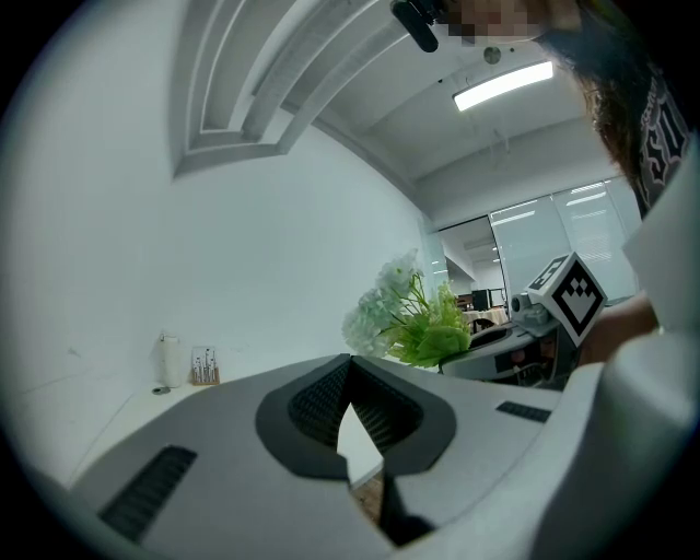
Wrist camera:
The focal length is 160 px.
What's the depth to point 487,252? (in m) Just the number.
3.95
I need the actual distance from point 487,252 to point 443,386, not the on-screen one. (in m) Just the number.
5.58
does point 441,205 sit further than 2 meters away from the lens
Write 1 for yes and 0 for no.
1
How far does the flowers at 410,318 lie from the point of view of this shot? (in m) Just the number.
0.17
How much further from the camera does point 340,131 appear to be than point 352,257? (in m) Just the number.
0.47
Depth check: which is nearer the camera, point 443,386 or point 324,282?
point 443,386
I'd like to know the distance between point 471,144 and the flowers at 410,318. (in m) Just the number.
3.67
